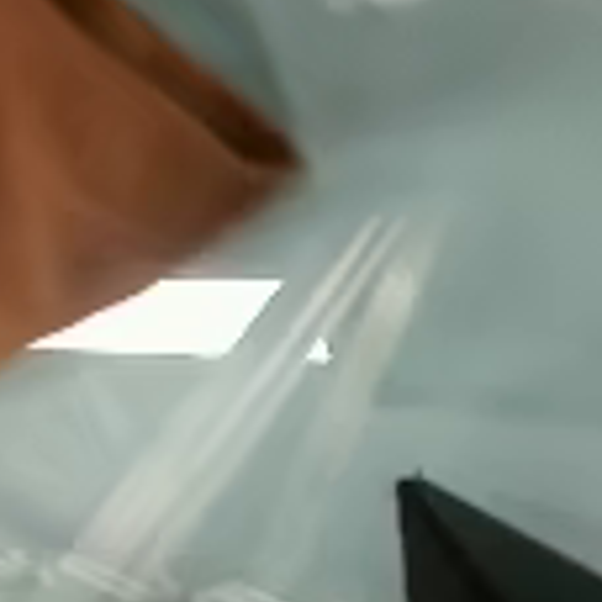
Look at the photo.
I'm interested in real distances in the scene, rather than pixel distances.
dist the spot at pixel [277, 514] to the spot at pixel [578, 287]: 8 cm
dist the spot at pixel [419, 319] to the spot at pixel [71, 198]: 6 cm
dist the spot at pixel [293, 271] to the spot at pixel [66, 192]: 4 cm
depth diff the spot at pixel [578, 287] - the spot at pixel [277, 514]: -5 cm
